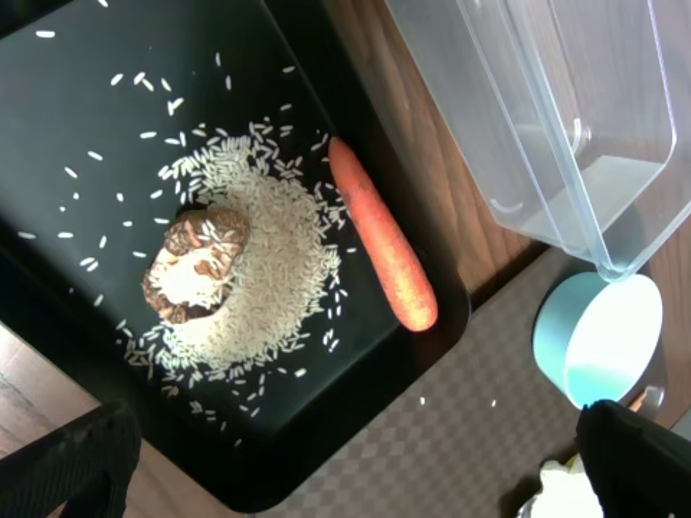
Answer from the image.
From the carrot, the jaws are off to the left as seen in the photo.
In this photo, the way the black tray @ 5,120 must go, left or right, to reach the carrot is right.
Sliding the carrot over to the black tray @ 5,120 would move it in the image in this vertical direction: up.
